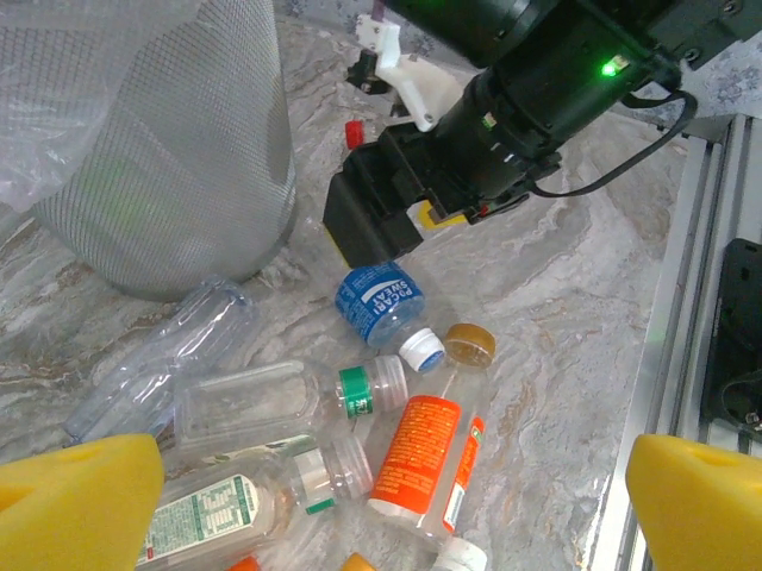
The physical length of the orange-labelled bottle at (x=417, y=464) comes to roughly 154 mm.
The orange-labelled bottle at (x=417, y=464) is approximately 56 mm in width.
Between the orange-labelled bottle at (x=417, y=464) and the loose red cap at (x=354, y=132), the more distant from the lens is the loose red cap.
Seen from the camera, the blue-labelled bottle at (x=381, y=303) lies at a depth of 355 mm.
